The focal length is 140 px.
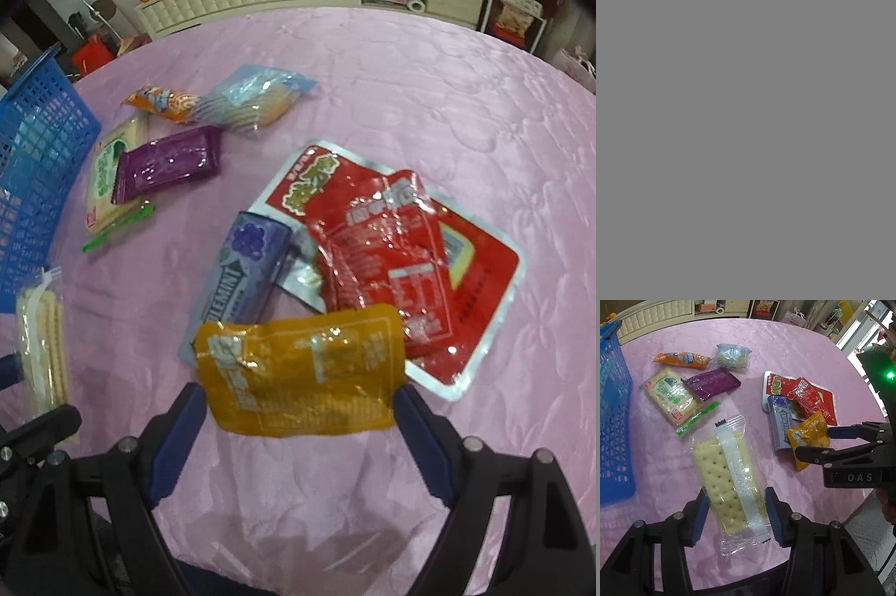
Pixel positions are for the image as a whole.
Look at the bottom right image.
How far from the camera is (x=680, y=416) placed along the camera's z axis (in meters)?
0.16

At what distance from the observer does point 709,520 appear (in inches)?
5.46

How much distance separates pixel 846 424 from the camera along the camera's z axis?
235 millimetres

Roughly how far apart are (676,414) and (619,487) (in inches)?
4.38

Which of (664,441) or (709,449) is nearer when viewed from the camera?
(709,449)

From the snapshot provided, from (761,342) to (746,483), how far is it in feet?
1.04

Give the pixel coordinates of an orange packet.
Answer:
(682, 359)

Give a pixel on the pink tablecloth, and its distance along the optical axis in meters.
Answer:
(791, 345), 0.284 meters

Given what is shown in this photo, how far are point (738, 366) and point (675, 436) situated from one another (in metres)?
0.15

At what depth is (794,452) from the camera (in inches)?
6.60

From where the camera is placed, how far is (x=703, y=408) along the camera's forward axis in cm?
16.8

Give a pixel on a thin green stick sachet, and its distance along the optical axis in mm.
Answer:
(697, 418), 162 mm

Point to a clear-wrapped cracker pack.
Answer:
(729,479)

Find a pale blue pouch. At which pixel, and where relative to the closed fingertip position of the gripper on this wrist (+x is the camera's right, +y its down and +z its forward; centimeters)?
(732, 357), offset (-1.2, -18.9, 6.4)

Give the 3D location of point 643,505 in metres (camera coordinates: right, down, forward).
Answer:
(-0.125, 0.068, 0.123)

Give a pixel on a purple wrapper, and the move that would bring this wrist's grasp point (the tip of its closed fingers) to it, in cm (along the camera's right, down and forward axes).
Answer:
[711,384], offset (-3.9, -12.9, 4.8)

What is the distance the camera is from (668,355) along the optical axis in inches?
6.54

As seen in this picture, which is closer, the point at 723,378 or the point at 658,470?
the point at 658,470

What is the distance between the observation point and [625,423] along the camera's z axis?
133 mm

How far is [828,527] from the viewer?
0.206 feet

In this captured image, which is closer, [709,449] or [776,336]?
[709,449]

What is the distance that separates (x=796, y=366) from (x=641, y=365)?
32.3cm

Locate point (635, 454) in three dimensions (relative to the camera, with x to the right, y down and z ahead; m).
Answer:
(-0.145, 0.007, 0.138)
